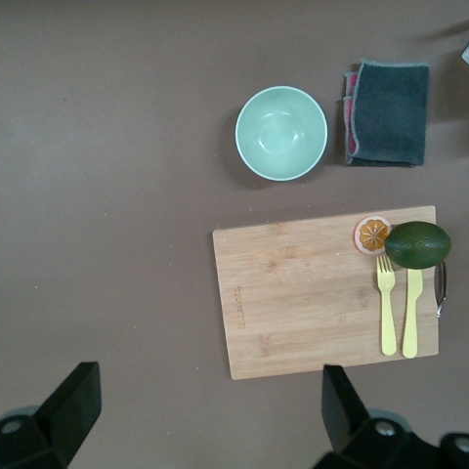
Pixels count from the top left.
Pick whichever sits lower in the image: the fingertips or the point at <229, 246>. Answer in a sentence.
The fingertips are lower in the image.
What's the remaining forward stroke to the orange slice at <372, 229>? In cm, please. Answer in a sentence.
The orange slice at <372, 229> lies ahead of the gripper tips, along the gripper axis, by 39 cm.
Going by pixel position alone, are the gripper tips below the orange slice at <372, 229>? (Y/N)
Y.
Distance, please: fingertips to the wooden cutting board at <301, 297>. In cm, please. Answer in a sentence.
From the fingertips, the distance to the wooden cutting board at <301, 297> comes to 42 cm.
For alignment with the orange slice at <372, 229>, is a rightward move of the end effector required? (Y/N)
Y
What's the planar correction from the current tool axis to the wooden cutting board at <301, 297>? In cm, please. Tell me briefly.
It's 11 cm right and 8 cm down.
